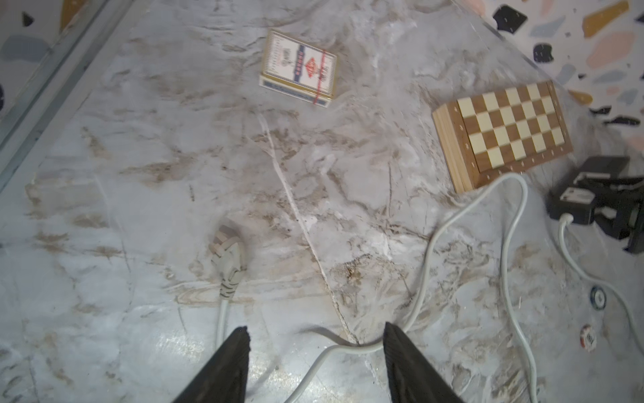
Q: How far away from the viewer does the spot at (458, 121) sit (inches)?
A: 12.8 in
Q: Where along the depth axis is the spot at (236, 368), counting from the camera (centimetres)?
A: 7.9 cm
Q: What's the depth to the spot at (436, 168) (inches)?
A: 13.5 in
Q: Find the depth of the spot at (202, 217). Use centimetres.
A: 24.5 cm
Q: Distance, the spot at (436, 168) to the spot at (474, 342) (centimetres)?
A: 24.3 cm
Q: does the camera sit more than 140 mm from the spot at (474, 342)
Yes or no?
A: yes
